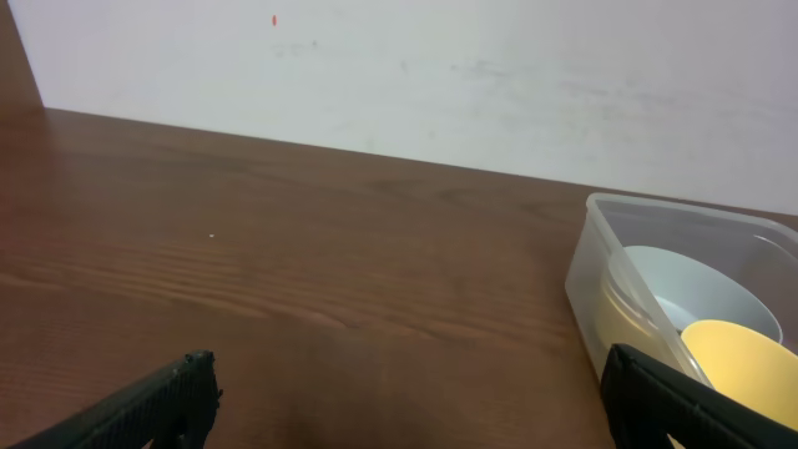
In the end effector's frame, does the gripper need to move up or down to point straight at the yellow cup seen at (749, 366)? down
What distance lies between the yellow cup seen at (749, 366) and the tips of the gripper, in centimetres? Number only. 25.7
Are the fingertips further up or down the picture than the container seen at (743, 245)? down
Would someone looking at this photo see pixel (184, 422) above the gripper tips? no
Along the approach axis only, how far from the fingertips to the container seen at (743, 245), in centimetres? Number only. 25.9
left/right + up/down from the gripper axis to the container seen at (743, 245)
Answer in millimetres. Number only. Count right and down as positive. 319, 109
